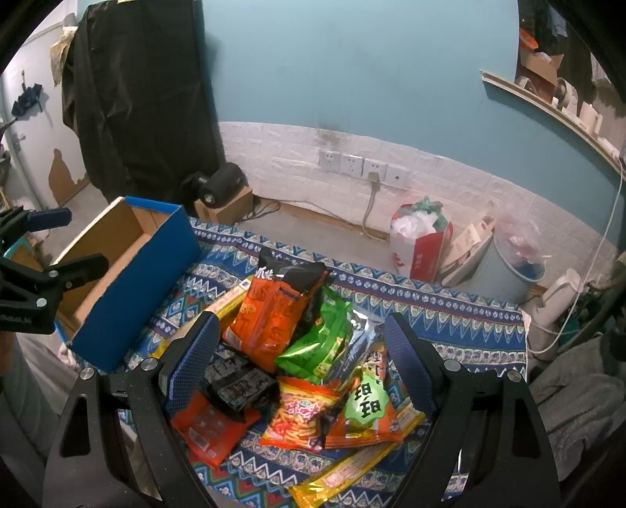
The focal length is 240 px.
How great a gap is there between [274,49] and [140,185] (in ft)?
2.287

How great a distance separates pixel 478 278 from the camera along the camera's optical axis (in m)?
0.664

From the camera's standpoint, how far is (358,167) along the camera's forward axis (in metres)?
0.817

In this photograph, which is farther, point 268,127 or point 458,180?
point 268,127

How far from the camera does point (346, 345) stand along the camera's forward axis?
0.264 meters

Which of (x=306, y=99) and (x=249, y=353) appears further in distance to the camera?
(x=306, y=99)

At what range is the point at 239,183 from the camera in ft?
3.529

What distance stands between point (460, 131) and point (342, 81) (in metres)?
0.400

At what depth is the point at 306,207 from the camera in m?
1.067

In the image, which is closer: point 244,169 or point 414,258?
point 414,258

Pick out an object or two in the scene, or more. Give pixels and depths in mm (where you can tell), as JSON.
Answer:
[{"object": "shelf", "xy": [548, 106]}, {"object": "patterned cloth", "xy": [450, 313], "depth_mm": 326}]

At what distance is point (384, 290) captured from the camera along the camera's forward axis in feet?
1.205

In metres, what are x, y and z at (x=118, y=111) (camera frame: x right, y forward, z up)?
(-0.611, 0.516, 0.468)

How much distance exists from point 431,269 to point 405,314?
46.6 centimetres

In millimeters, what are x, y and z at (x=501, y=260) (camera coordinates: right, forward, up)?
(579, 527, -20)

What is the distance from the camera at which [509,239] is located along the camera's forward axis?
508 millimetres

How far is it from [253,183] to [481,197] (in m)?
0.979

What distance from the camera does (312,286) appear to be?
0.289m
